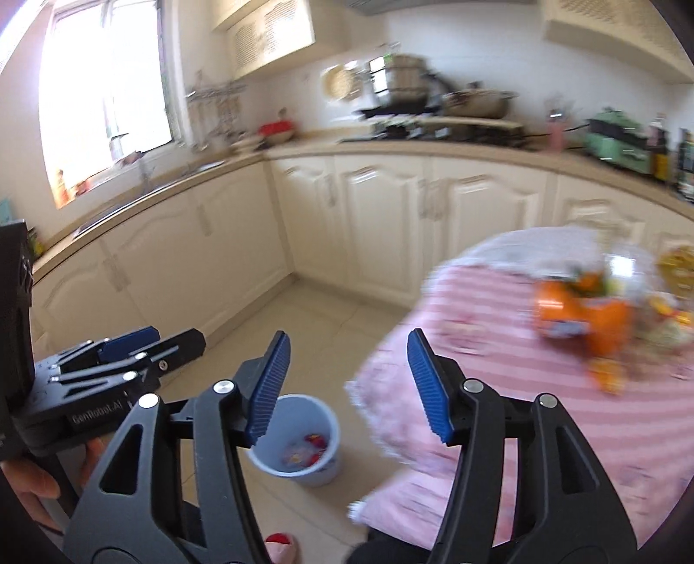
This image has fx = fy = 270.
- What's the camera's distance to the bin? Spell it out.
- seventy-six centimetres
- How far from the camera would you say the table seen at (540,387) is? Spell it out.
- sixteen centimetres
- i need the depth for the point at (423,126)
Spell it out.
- eighty-eight centimetres
